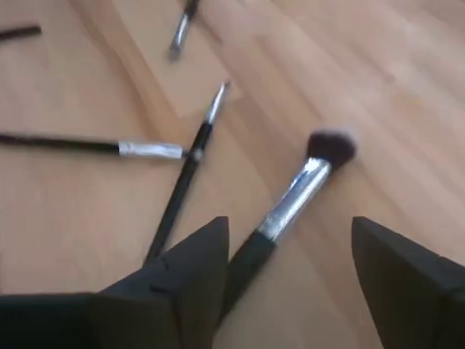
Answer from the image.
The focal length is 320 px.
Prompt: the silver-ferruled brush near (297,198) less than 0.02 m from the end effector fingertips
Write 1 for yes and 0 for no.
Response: 0

